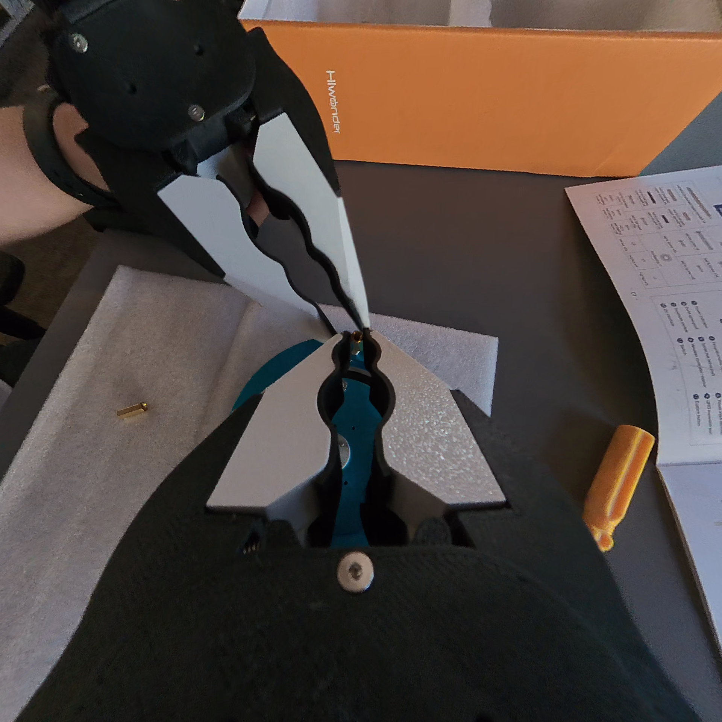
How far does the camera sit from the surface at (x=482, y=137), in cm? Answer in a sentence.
The camera sees the surface at (x=482, y=137) at a depth of 21.8 centimetres.
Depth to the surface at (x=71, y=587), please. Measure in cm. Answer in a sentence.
The estimated depth of the surface at (x=71, y=587) from the camera is 16.6 centimetres.
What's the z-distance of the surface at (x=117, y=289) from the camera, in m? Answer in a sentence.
The z-distance from the camera to the surface at (x=117, y=289) is 0.223 metres.
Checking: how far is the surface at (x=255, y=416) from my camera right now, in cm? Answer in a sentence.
From the viewpoint of this photo, the surface at (x=255, y=416) is 8.7 centimetres away.
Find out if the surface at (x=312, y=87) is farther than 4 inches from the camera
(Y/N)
Y.
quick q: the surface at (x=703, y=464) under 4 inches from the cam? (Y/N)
N.
